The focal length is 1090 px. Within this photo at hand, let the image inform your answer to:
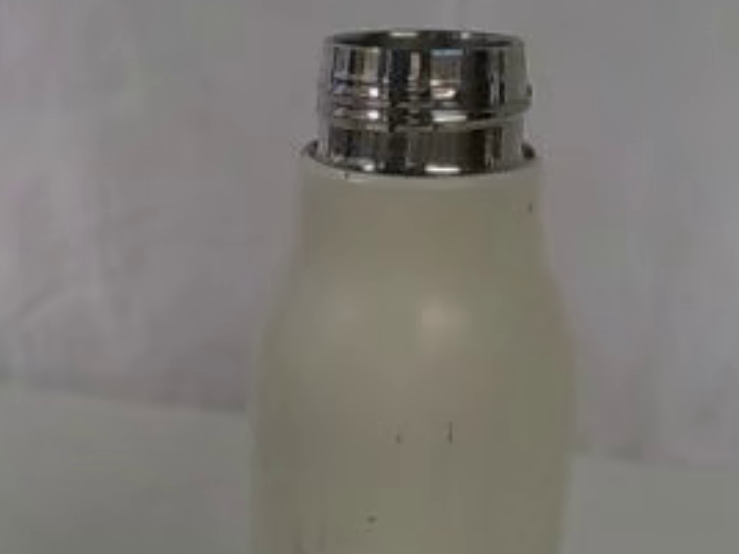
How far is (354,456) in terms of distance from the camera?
192 mm

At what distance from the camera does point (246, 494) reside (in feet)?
1.620

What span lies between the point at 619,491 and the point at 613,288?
0.115 m

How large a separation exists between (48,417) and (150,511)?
123 millimetres

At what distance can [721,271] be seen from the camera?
1.878 feet

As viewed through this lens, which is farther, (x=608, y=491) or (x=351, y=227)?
(x=608, y=491)

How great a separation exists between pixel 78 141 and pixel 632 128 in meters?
0.303

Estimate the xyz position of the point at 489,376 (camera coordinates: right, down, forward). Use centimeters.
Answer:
(2.1, 1.8, 19.4)

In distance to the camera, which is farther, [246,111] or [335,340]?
[246,111]

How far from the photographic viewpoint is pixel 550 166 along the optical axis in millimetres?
574

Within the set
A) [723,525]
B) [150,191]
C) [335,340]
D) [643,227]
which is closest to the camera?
[335,340]

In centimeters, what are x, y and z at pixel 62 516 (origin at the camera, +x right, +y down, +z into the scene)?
(-13.8, 10.8, 47.1)

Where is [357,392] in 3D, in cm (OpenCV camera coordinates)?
(-0.2, 2.0, 18.9)

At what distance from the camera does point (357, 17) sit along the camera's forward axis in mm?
567

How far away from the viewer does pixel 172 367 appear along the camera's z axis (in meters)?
0.645

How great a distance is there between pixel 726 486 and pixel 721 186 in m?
0.148

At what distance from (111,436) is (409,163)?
0.401 m

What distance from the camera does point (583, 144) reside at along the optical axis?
567 mm

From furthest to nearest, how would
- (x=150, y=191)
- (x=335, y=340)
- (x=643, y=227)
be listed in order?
1. (x=150, y=191)
2. (x=643, y=227)
3. (x=335, y=340)

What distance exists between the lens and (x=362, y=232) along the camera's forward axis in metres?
0.189

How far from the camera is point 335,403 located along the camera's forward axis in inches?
7.48

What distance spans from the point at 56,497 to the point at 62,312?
186mm
